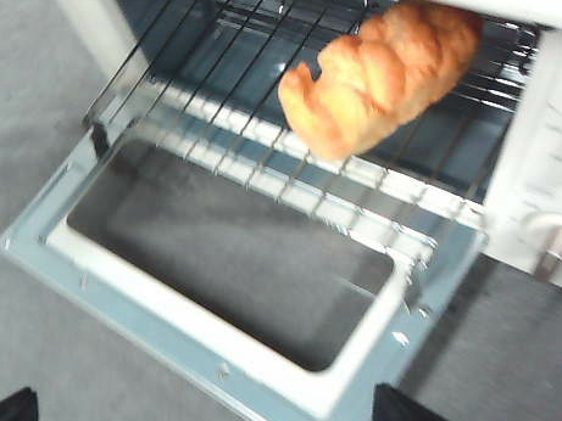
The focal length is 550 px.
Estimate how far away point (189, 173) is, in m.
0.440
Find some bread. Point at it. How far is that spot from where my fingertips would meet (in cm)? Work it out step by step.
Where the fingertips would meet: at (209, 403), depth ≈ 12.3 cm
Bread: at (410, 54), depth ≈ 27.9 cm
Forward = object depth − fingertip depth = 27.9 − 12.3 = 15.6 cm
Right of the fingertips ≈ 10.2 cm
Down from the fingertips ≈ -14.0 cm
Distance = √(forward² + right² + down²) = √(15.6² + 10.2² + (-14.0)²) = 23.3 cm
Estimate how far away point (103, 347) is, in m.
0.402
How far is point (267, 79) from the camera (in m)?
0.427
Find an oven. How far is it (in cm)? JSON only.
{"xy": [285, 276], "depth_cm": 38.3}
